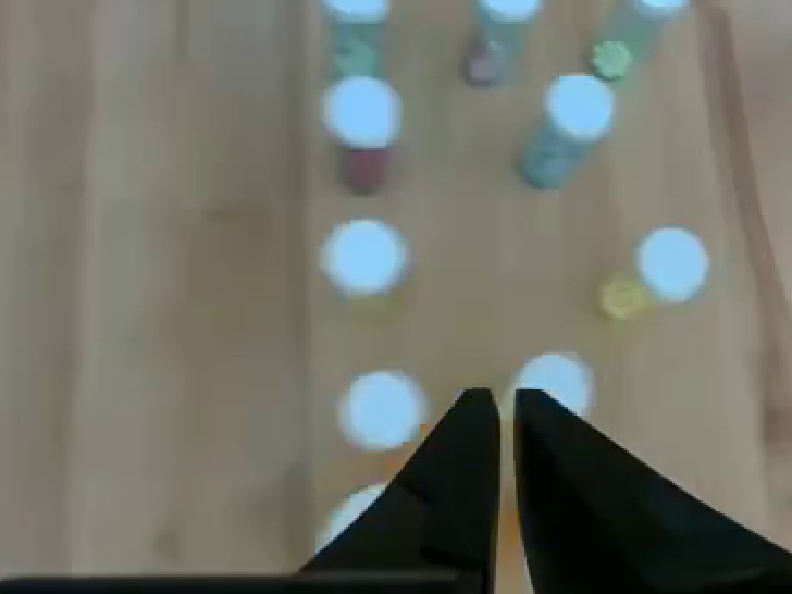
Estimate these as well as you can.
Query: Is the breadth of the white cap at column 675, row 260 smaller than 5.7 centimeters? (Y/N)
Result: Y
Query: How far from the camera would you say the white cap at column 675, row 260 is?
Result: That's 25.8 centimeters.
